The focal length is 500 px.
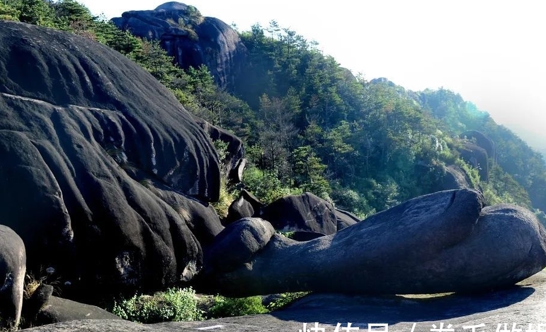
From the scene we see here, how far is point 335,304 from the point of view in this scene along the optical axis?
9.42 meters

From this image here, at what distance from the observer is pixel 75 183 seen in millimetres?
9536

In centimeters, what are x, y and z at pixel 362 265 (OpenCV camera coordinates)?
(176, 196, 981)

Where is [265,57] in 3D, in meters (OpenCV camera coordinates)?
(-0.98, -14.63, 66.72)

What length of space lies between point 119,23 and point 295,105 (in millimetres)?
24144

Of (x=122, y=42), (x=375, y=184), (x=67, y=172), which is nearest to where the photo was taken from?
(x=67, y=172)

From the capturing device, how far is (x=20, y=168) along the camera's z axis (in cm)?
873

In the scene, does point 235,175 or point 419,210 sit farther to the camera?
point 235,175

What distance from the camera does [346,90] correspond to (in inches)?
2347

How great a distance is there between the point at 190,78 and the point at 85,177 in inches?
1409

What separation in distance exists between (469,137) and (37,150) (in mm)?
70182

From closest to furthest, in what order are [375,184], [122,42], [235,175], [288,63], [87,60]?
[87,60] → [235,175] → [122,42] → [375,184] → [288,63]

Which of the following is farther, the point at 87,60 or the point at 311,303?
the point at 87,60

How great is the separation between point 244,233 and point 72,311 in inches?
182

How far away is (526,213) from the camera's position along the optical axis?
975cm

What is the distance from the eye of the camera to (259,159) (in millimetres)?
37862

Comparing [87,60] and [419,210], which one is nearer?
[419,210]

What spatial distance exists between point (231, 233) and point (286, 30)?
62.4 metres

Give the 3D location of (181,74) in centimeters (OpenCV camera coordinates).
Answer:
(-852, -855, 4615)

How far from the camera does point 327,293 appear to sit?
33.4 feet

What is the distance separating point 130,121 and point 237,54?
55.6 metres

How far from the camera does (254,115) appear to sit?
169 feet

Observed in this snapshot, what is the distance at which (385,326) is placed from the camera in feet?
23.5
